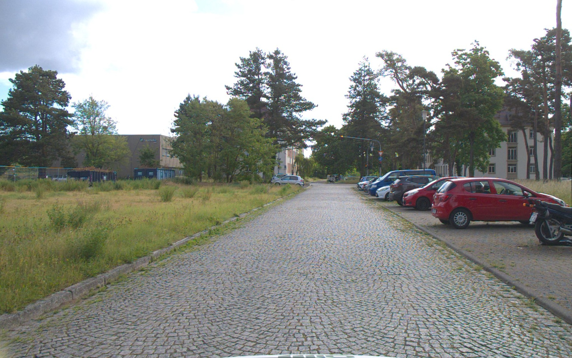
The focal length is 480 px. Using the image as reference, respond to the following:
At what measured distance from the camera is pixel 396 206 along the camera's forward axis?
81.3ft

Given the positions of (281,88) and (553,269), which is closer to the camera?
(553,269)

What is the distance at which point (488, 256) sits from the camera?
9.24 metres

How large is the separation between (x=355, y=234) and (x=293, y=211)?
354 inches

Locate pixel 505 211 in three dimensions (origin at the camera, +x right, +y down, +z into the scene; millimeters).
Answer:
(6410, 1007, 14335)

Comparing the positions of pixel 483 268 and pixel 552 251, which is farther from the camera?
pixel 552 251

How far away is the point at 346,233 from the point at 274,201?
54.6ft

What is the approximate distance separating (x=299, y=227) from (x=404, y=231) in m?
2.99

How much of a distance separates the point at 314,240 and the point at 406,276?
3.91 metres

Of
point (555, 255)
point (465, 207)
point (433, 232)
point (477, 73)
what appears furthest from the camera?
point (477, 73)

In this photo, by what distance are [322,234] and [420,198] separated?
11231mm

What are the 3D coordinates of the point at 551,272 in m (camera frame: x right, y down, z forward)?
(4.21, 1.48, 7.76)

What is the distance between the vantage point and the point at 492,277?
24.8 feet

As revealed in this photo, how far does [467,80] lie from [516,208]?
5734 centimetres

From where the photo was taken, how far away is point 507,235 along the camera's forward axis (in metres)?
12.4

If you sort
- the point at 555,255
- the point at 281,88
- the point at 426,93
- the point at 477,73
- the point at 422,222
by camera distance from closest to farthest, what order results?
1. the point at 555,255
2. the point at 422,222
3. the point at 426,93
4. the point at 477,73
5. the point at 281,88

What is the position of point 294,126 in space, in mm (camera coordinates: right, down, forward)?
(666, -7381, 75602)

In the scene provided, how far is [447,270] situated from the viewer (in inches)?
307

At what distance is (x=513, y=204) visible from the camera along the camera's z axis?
1431cm

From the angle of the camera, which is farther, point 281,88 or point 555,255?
point 281,88

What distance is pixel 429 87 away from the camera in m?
56.7

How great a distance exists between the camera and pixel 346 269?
772 centimetres

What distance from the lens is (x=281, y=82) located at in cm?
7518
